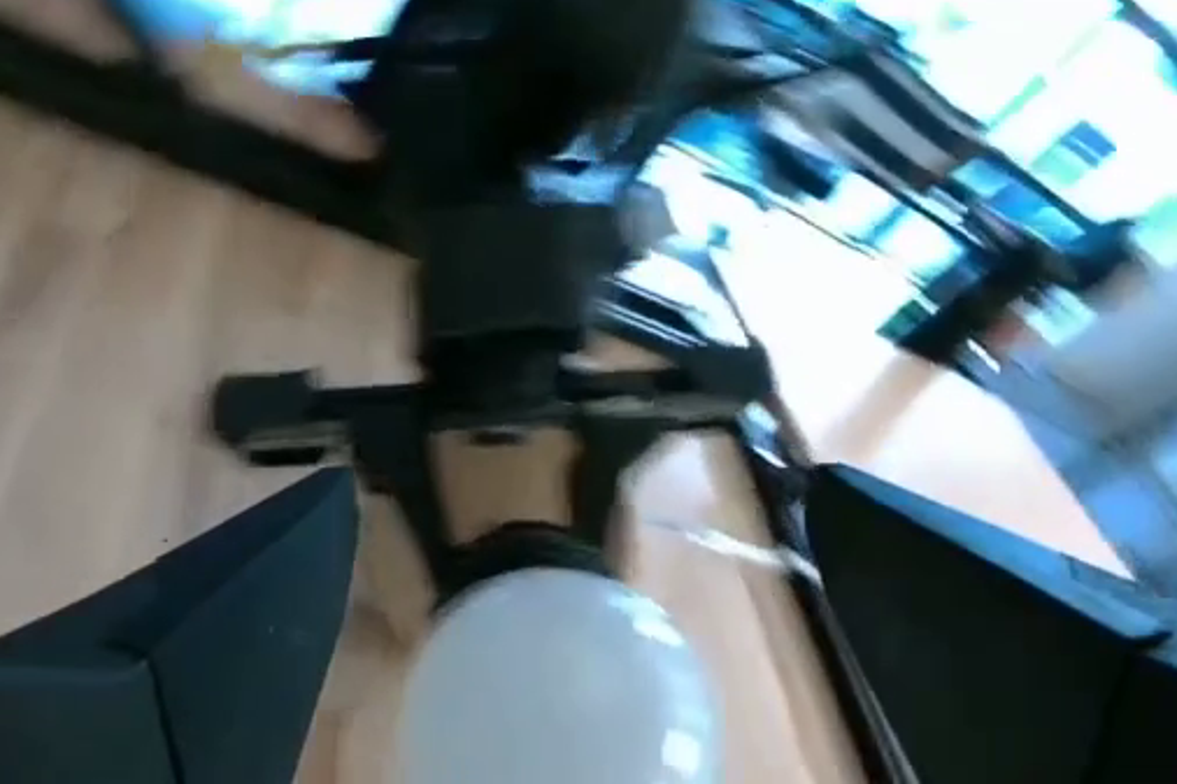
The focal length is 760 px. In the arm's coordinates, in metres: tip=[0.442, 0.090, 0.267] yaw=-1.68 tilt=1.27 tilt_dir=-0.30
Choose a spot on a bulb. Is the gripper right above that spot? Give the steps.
Bulb: at (557, 689)
Where the gripper would land: (449, 631)
Offset right in the picture ≈ 0.014 m
Offset up in the picture ≈ -0.012 m
Picture right, in the arm's axes = (cos(yaw), sin(yaw)) = (cos(-1.68), sin(-1.68)) = (-0.109, -0.994)
Picture up, in the arm's axes = (-sin(yaw), cos(yaw)) = (0.994, -0.109)
Move = offset right × picture right + offset up × picture up = 0.014 × (-0.109, -0.994) + (-0.012) × (0.994, -0.109) = (-0.013, -0.013) m
New position = tip + move = (0.442, 0.090) + (-0.013, -0.013) = (0.429, 0.077) m
Distance to move = √((-0.013)² + (-0.013)²) = 0.018 m
Lined up (within 0.02 m)? 0.018 < 0.02, so yes
